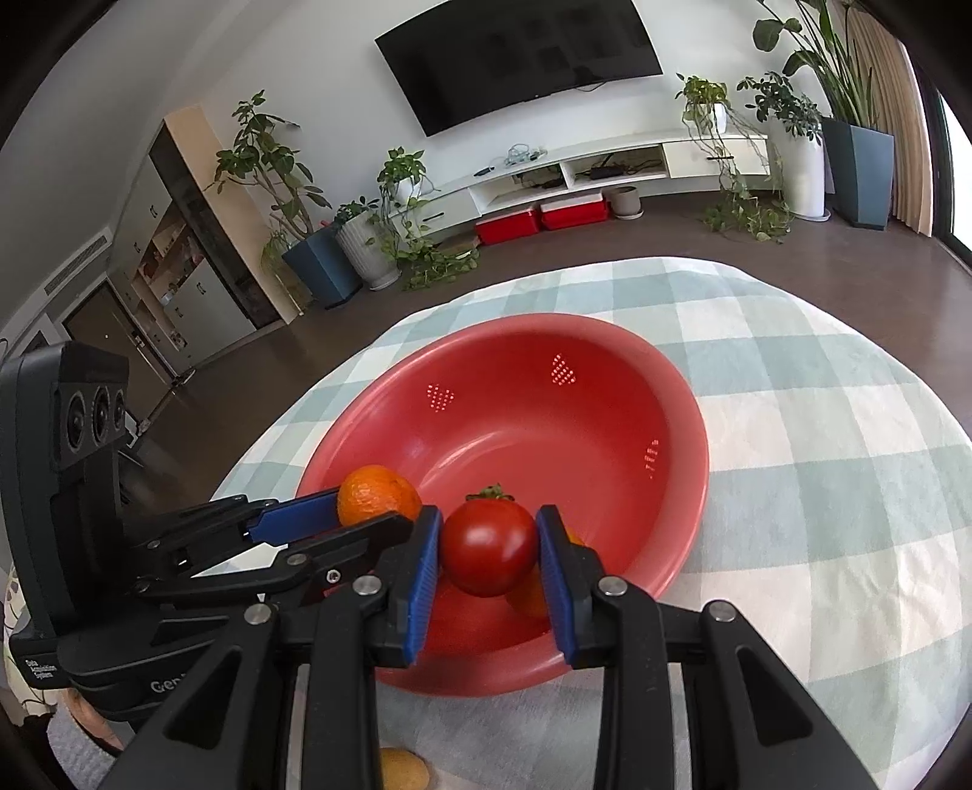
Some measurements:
Planning a pinch grasp on the tomato located at (487, 541): how wide is it?
~3.2 centimetres.
What's the camera's distance to the tomato located at (487, 541)?
~10.3 centimetres.
